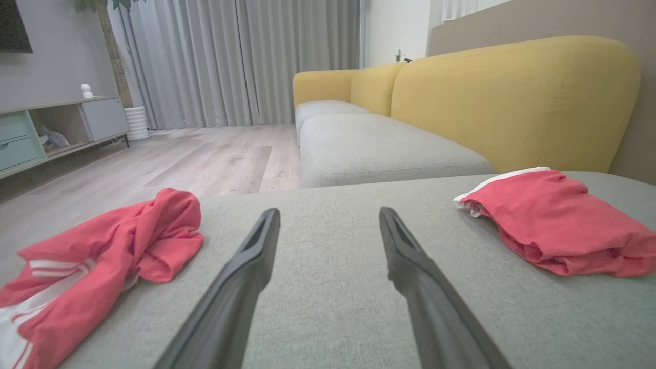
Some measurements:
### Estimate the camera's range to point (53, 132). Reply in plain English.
About 1.81 meters from the camera.

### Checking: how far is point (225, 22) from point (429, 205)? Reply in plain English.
About 3.68 meters, straight-line.

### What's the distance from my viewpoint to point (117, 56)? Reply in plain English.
Point (117, 56) sits about 2.45 meters away.

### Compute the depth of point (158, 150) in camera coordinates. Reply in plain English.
Looks like 2.30 meters.

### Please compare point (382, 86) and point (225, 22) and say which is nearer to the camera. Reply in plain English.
I'd say point (382, 86).

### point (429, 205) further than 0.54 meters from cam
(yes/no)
No

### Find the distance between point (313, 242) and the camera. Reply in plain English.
Maybe 0.31 meters.

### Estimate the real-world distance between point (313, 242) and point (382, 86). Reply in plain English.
Close to 1.71 meters.

